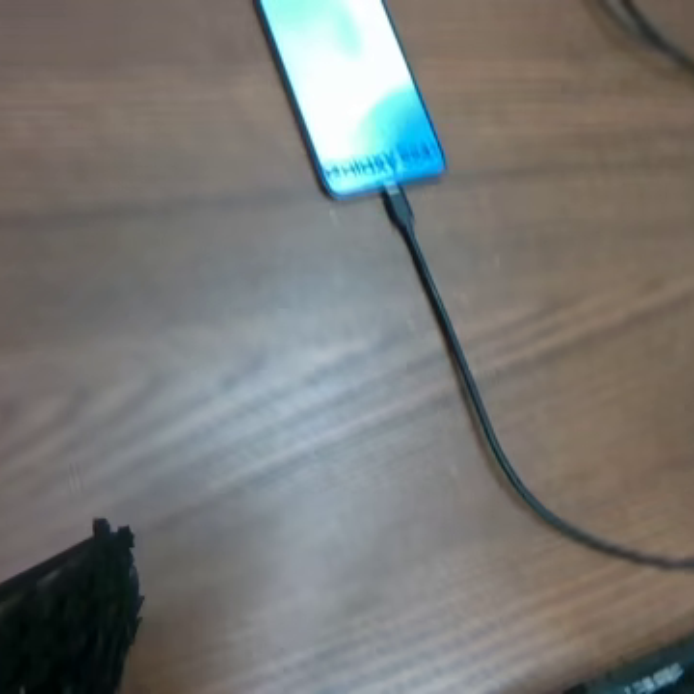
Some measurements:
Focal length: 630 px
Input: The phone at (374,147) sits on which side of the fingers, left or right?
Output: Left.
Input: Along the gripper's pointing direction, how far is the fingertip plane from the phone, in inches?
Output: 11.7 inches.
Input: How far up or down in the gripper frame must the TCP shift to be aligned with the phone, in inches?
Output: Up 0.7 inches.
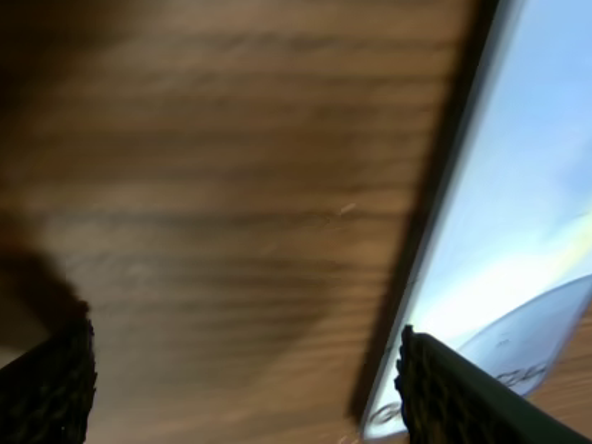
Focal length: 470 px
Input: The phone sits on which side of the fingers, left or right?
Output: Right.
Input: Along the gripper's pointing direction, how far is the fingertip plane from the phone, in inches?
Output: 1.1 inches.
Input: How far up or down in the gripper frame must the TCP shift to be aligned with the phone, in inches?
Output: Up 1.8 inches.
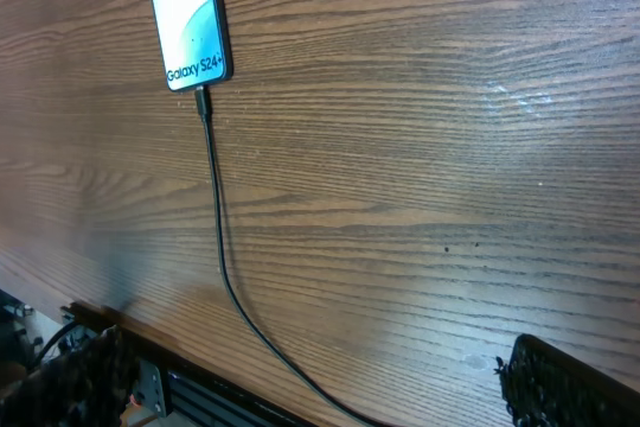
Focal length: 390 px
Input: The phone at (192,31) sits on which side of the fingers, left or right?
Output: Left.
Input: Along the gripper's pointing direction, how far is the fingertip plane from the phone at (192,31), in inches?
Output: 10.1 inches.
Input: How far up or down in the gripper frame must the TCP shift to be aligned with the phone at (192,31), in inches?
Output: Up 3.0 inches.
